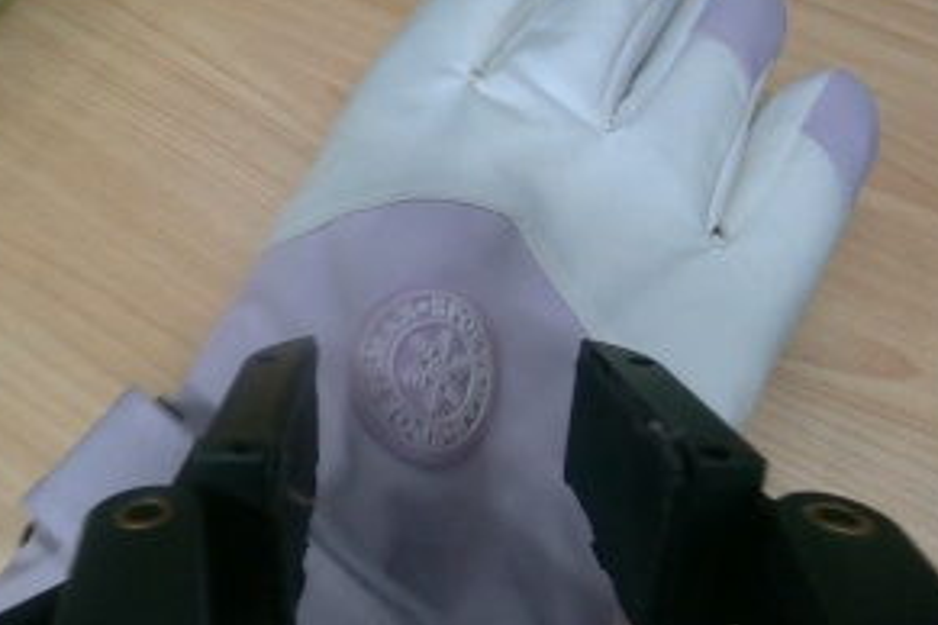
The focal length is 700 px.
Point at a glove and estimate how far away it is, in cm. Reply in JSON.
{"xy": [556, 198], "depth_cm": 12.5}
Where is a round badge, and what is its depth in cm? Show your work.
Position in the image: (427, 359)
Edges: (356, 376), (494, 376)
Span in the image = 494 - 356 = 138 px
Actual span ~ 2.2 cm
Distance = focal length * actual span / span in the image = 700 * 2.2 / 138 = 11.2 cm
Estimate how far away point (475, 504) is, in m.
0.101
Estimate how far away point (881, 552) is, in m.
0.062
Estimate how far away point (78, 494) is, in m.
0.098
